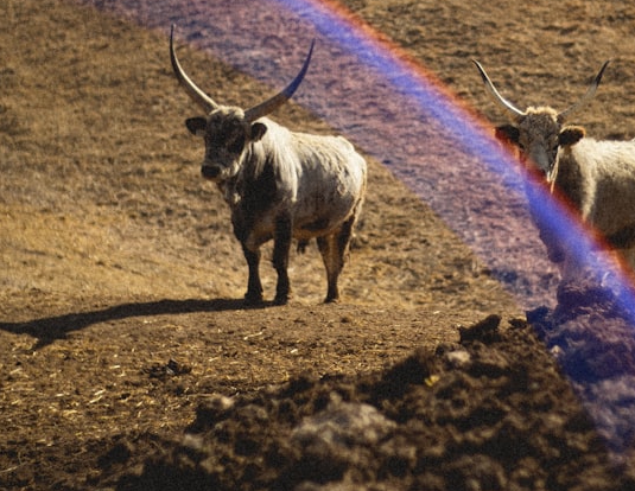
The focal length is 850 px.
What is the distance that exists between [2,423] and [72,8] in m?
22.9

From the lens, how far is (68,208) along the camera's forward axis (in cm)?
1567

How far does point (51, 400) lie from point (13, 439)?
732mm

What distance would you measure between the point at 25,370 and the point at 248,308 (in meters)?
3.08

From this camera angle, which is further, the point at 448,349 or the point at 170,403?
the point at 170,403

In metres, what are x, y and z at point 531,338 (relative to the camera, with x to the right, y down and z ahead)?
(1.11, 0.48, 4.37)

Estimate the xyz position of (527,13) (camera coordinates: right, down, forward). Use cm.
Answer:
(557, -615, 2178)

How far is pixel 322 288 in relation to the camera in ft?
42.4

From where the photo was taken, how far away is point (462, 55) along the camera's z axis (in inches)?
804

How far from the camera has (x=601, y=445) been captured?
3.18 meters

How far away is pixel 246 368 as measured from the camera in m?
6.39

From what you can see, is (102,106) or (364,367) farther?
(102,106)

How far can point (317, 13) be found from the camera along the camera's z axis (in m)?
23.6

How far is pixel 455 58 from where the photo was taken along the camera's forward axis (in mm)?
20288

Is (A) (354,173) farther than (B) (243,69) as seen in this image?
No

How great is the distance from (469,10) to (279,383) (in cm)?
1873

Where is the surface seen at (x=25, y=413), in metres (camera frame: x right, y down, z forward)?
(-1.84, 1.05, 5.71)

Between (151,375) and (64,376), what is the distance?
66 centimetres

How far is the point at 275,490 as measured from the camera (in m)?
3.44

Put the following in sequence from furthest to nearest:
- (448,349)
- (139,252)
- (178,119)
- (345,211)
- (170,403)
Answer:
(178,119) → (139,252) → (345,211) → (170,403) → (448,349)

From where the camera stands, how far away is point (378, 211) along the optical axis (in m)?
15.4

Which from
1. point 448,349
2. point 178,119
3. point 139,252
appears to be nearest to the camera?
point 448,349

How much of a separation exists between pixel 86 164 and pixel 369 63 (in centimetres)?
740
